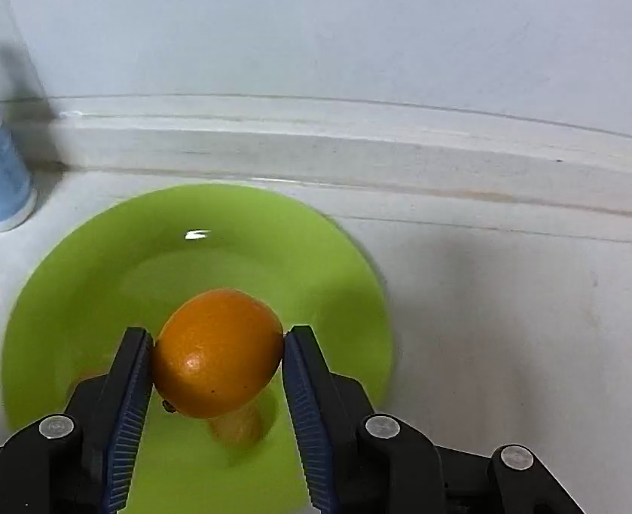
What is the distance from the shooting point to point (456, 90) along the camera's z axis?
0.28m

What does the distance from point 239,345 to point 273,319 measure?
1.2 centimetres

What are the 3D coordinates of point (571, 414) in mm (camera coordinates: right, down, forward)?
(153, 93, 232)

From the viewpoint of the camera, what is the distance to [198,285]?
27.2 cm

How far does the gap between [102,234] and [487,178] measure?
0.875 ft

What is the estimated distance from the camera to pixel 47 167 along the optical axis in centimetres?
34.2

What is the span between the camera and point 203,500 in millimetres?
192

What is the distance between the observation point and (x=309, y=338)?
110mm

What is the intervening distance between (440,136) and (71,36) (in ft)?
0.86

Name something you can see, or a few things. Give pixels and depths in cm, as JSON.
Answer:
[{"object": "green plate", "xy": [325, 269], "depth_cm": 27.0}]

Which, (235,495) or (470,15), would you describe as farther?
(470,15)

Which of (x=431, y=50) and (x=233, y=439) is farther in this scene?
(x=431, y=50)

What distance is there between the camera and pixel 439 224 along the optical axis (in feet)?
1.03

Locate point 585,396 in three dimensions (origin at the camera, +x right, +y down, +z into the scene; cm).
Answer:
(16.6, 8.5, 23.8)

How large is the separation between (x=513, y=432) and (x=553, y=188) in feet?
0.58

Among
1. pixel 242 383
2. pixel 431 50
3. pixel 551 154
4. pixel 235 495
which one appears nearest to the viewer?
pixel 242 383

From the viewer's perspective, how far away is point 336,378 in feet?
0.31

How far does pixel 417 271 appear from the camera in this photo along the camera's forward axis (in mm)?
290
